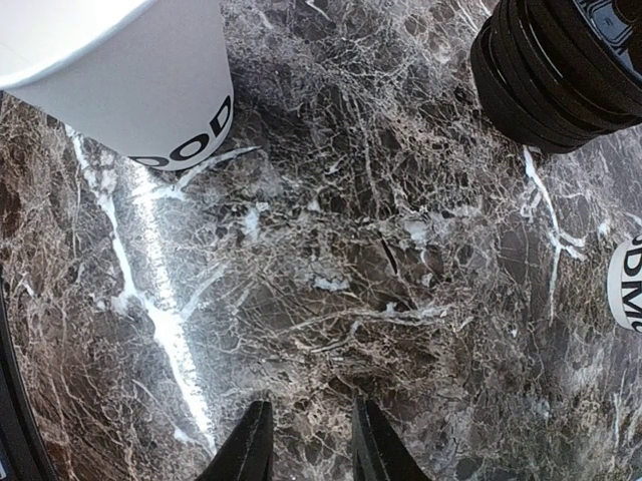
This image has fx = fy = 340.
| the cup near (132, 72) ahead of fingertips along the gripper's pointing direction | 0.023 m |
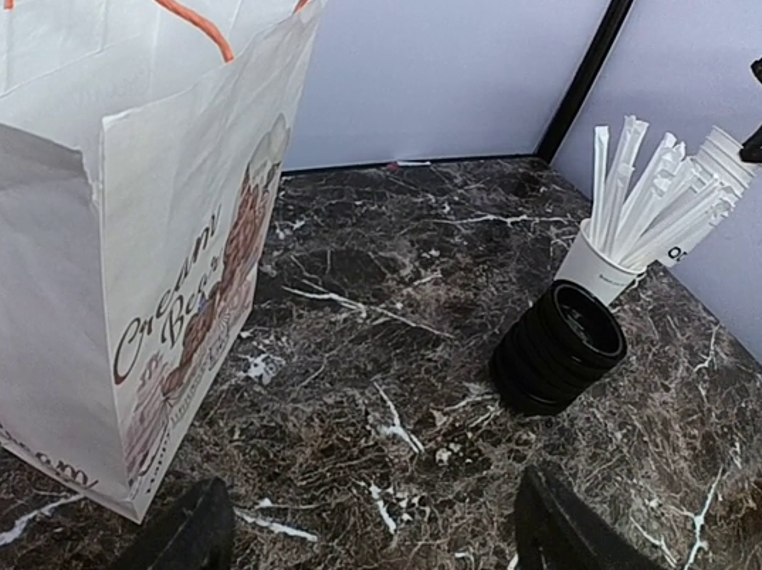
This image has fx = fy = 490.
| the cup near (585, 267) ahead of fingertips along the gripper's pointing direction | 0.360 m |
